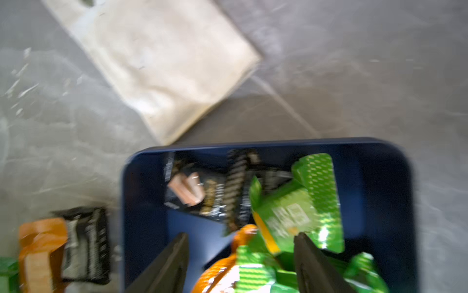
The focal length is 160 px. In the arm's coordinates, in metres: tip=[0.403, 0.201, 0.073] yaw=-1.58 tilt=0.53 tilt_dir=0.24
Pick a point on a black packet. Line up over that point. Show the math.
Black packet: at (86, 256)
Where the gripper would land: (246, 212)
Error right in the picture ≈ -0.167 m
Error up in the picture ≈ -0.053 m
Picture right, in the arm's axes = (cos(yaw), sin(yaw)) = (cos(-1.58), sin(-1.58)) = (-0.009, -1.000)
Picture up, in the arm's axes = (-sin(yaw), cos(yaw)) = (1.000, -0.009)
Move = error right × picture right + error up × picture up = -0.167 × (-0.009, -1.000) + (-0.053) × (1.000, -0.009) = (-0.051, 0.167) m
Target = tip + move = (0.403, 0.201) + (-0.051, 0.167) = (0.352, 0.368) m
Length of the move = √((-0.051)² + 0.167²) = 0.175 m
Lined up before the move (within 0.02 m)? 0.175 ≥ 0.02, so no
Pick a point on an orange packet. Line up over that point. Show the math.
Orange packet: at (43, 235)
Where the gripper would land: (246, 212)
Error right in the picture ≈ -0.227 m
Error up in the picture ≈ -0.037 m
Picture right, in the arm's axes = (cos(yaw), sin(yaw)) = (cos(-1.58), sin(-1.58)) = (-0.009, -1.000)
Picture up, in the arm's axes = (-sin(yaw), cos(yaw)) = (1.000, -0.009)
Move = error right × picture right + error up × picture up = -0.227 × (-0.009, -1.000) + (-0.037) × (1.000, -0.009) = (-0.035, 0.227) m
Target = tip + move = (0.403, 0.201) + (-0.035, 0.227) = (0.368, 0.428) m
Length of the move = √((-0.035)² + 0.227²) = 0.230 m
Lined up before the move (within 0.02 m)? 0.230 ≥ 0.02, so no
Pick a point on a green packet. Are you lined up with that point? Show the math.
Green packet: at (301, 208)
Where the gripper would land: (246, 212)
Error right in the picture ≈ 0.041 m
Error up in the picture ≈ 0.010 m
Picture right, in the arm's axes = (cos(yaw), sin(yaw)) = (cos(-1.58), sin(-1.58)) = (-0.009, -1.000)
Picture up, in the arm's axes = (-sin(yaw), cos(yaw)) = (1.000, -0.009)
Move = error right × picture right + error up × picture up = 0.041 × (-0.009, -1.000) + 0.010 × (1.000, -0.009) = (0.010, -0.041) m
Target = tip + move = (0.403, 0.201) + (0.010, -0.041) = (0.413, 0.160) m
Length of the move = √(0.010² + (-0.041)²) = 0.042 m
Lined up (within 0.02 m)? 0.042 ≥ 0.02, so no
